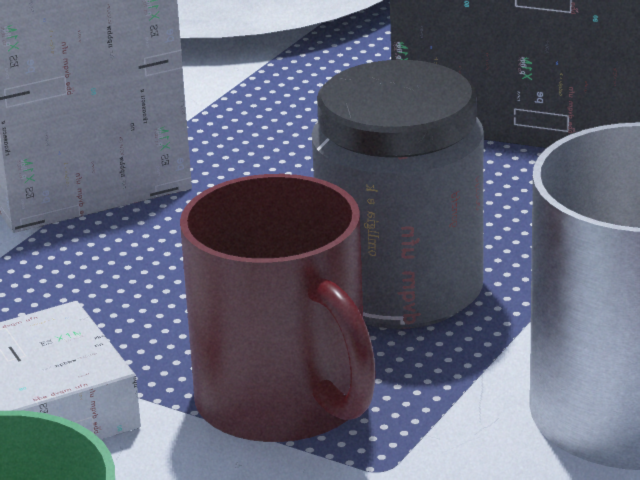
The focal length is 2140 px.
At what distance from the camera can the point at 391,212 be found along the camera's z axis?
36.54 inches

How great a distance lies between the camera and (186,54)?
1.227 metres

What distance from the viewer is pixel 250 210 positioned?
917mm

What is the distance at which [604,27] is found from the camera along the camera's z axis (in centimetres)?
106.4

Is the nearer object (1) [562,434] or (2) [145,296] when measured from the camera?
(1) [562,434]

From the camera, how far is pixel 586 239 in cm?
82.3

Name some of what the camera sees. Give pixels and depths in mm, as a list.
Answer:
- jar [408, 184]: 921 mm

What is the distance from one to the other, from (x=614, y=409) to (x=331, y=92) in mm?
195

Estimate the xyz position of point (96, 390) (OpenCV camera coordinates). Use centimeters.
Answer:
(-9.3, 6.2, 88.5)

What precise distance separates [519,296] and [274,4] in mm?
353

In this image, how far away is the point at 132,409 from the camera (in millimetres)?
898

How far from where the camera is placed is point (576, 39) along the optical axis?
42.22 inches

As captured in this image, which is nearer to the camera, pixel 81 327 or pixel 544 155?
pixel 544 155

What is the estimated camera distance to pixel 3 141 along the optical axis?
1028 mm

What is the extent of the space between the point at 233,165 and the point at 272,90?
0.290 feet

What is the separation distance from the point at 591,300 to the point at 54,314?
0.243 m

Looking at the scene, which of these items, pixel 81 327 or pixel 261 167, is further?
pixel 261 167

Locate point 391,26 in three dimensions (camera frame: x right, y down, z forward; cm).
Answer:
(3.7, -11.1, 110.6)
